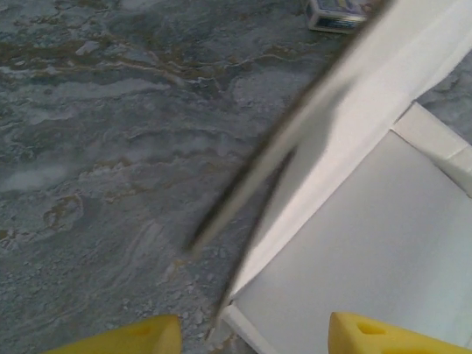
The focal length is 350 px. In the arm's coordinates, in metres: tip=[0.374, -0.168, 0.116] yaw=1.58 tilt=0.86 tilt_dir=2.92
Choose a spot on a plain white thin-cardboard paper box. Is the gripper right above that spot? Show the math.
Plain white thin-cardboard paper box: pixel (390, 224)
Where the gripper would land: (207, 337)
Offset right in the image ≈ 0.128 m
Offset up in the image ≈ 0.075 m
Image right, in the arm's axes = (cos(yaw), sin(yaw)) = (cos(1.58), sin(1.58)) = (-0.009, 1.000)
Image up, in the arm's axes = (-sin(yaw), cos(yaw)) = (-1.000, -0.009)
Move = offset right × image right + offset up × image up = 0.128 × (-0.009, 1.000) + 0.075 × (-1.000, -0.009) = (-0.076, 0.127) m
New position = tip + move = (0.374, -0.168) + (-0.076, 0.127) = (0.298, -0.041) m
Length of the move = √((-0.076)² + 0.127²) = 0.148 m
Lined up (within 0.02 m)? 0.148 ≥ 0.02, so no
